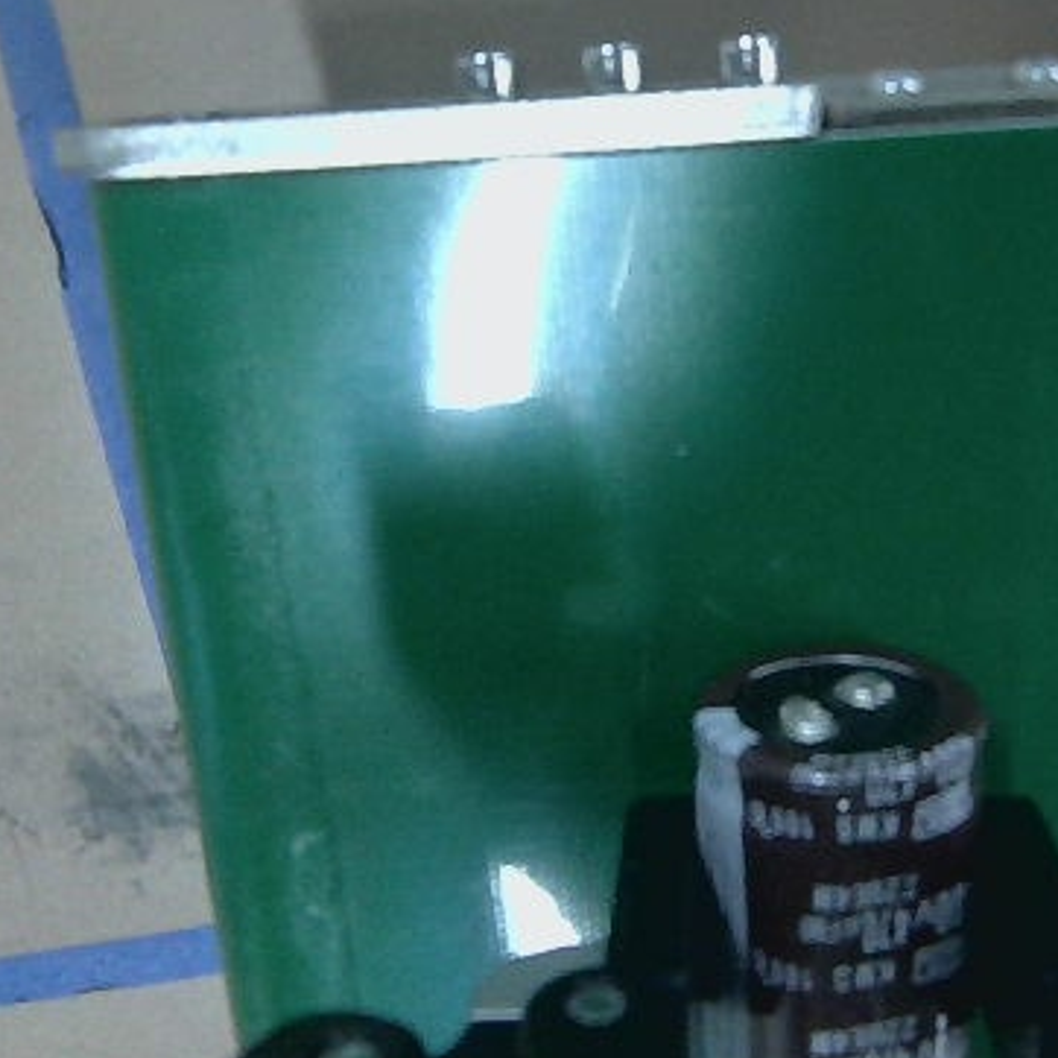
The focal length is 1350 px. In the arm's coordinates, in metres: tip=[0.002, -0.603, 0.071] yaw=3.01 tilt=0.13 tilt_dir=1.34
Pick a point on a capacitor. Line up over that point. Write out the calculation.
Capacitor: at (854, 851)
Going straight down, the gripper lands at: (828, 881)
Error right in the image: about 0.000 m
Error up in the image: about 0.019 m
Image right, in the arm's axes = (cos(yaw), sin(yaw)) = (cos(3.01), sin(3.01)) = (-0.991, 0.131)
Image up, in the arm's axes = (-sin(yaw), cos(yaw)) = (-0.131, -0.991)
Move = error right * image right + error up * image up = 0.000 * (-0.991, 0.131) + 0.019 * (-0.131, -0.991) = (-0.002, -0.019) m
Goal = tip + move = (0.002, -0.603) + (-0.002, -0.019) = (0.000, -0.622) m
Distance to move = sqrt((-0.002)^2 + (-0.019)^2) = 0.019 m
Lined up to begin with (within 0.02 m)? 0.019 < 0.02, so yes
